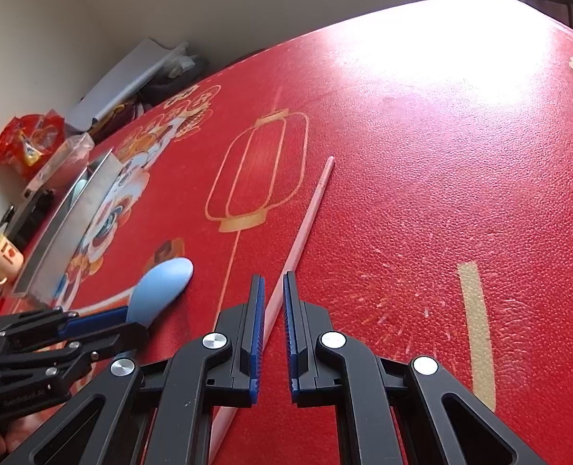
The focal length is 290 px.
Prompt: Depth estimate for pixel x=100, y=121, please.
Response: It's roughly 80.2 centimetres from the lens.

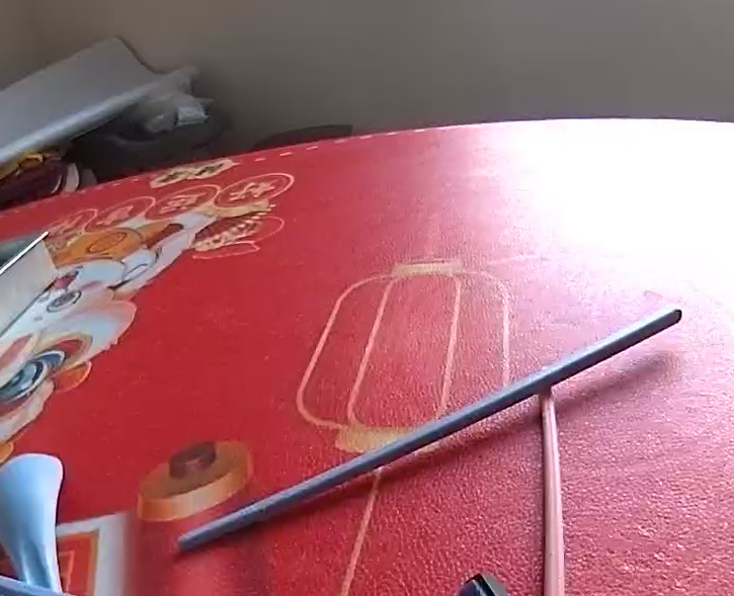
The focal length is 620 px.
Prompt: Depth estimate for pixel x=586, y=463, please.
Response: It's roughly 20.0 centimetres from the lens.

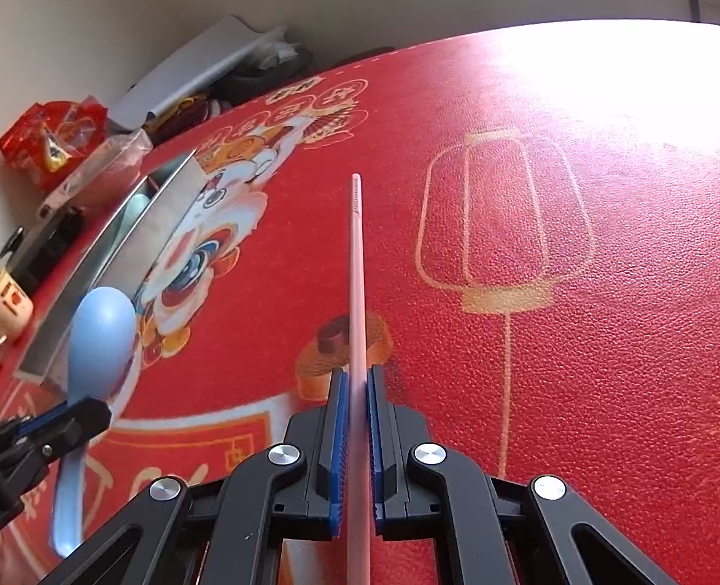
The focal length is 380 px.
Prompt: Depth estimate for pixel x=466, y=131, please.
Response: It's roughly 24.9 centimetres from the lens.

